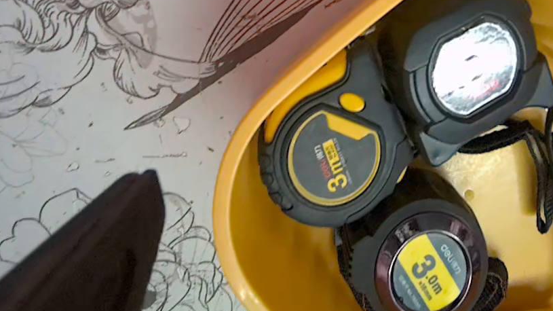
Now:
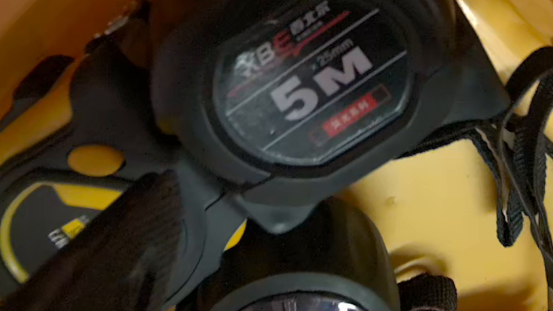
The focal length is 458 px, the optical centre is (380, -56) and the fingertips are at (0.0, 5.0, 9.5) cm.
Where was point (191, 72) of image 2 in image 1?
[425, 48]
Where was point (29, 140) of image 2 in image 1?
[320, 86]
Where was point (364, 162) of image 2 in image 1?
[489, 118]
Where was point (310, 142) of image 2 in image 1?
[464, 102]
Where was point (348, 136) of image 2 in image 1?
[483, 101]
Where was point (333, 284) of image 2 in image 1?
[458, 213]
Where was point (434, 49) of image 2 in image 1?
[528, 58]
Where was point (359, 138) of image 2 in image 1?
[489, 104]
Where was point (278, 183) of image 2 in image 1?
[447, 123]
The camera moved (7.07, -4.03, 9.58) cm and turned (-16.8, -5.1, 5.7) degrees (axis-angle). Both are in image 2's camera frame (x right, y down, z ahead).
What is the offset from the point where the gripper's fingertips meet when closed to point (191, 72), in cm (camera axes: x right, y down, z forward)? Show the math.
In image 1: (425, 48)
Lens distortion: small
Without the rotation = (425, 48) rotated by (16.8, 5.1, -5.7) degrees = (469, -94)
Parallax in x = 469 - 191 = 278 px
Pixels from centre = 469 - 380 = 89 px
Depth = (focal length * move right - pixels from centre * move ahead) / parallax = (458 * 7.07 - 89 * 9.58) / 278 = (3238.06 - 852.62) / 278 = 2385.44 / 278 = 8.6 cm
Right of the camera ~ -3.6 cm
Down from the camera ~ 2.2 cm
Offset = (right, down, depth) - fingertips = (-3.6, 2.2, 8.6) - (0.0, 5.0, 9.5) = (-3.6, -2.8, -0.9) cm
Would closing now pinch that exact spot? no
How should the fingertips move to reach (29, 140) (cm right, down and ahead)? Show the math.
In image 1: (320, 86)
Lens distortion: small
Without the rotation = (320, 86) rotated by (16.8, 5.1, -5.7) degrees = (370, -50)
Parallax in x = 370 - 29 = 341 px
Pixels from centre = 370 - 380 = -10 px
Depth = (focal length * move right - pixels from centre * move ahead) / parallax = (458 * 7.07 - (-10) * 9.58) / 341 = (3238.06 - (-95.8)) / 341 = 3333.86 / 341 = 9.8 cm
Right of the camera ~ -7.5 cm
Down from the camera ~ 3.9 cm
Offset = (right, down, depth) - fingertips = (-7.5, 3.9, 9.8) - (0.0, 5.0, 9.5) = (-7.5, -1.1, 0.3) cm
Would closing now pinch that exact spot? no
